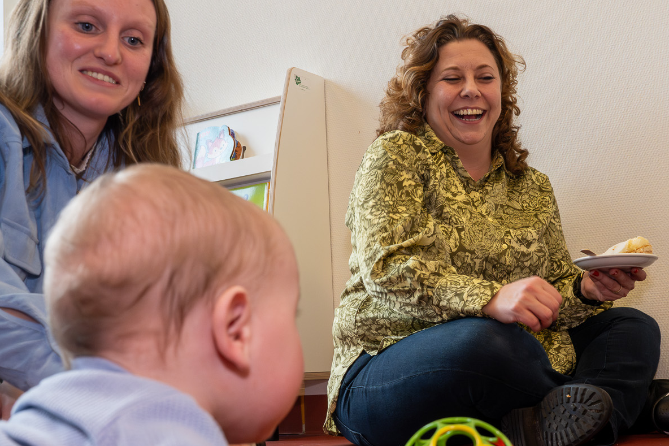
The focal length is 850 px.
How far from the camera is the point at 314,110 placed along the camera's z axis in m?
2.64

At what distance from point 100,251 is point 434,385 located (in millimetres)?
1211

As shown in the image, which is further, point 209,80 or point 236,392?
point 209,80

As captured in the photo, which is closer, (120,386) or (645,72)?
(120,386)

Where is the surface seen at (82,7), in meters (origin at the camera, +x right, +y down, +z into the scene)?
(-0.37, -0.32, 1.31)

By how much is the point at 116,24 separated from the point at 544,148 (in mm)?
1389

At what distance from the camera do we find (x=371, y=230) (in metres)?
1.82

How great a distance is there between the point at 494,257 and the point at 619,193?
53 centimetres

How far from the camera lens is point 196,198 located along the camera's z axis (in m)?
0.57

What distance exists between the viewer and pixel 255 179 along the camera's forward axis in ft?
8.62

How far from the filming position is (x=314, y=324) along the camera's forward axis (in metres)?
2.49

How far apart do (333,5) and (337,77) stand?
0.24m

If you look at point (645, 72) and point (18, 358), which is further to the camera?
point (645, 72)

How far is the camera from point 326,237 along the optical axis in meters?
2.61

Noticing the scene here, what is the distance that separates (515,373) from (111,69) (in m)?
0.92

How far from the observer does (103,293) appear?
1.78 ft

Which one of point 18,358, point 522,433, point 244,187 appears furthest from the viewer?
point 244,187

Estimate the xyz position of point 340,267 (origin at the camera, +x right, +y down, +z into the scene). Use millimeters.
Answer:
(20, 137, 2611)

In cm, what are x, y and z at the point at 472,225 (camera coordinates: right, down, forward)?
(32, 1, 193)

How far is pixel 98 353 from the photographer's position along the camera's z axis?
0.56 m

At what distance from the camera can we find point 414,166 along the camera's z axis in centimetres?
190

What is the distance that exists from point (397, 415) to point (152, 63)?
0.84m

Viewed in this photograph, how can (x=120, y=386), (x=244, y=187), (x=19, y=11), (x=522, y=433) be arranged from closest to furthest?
(x=120, y=386)
(x=19, y=11)
(x=522, y=433)
(x=244, y=187)
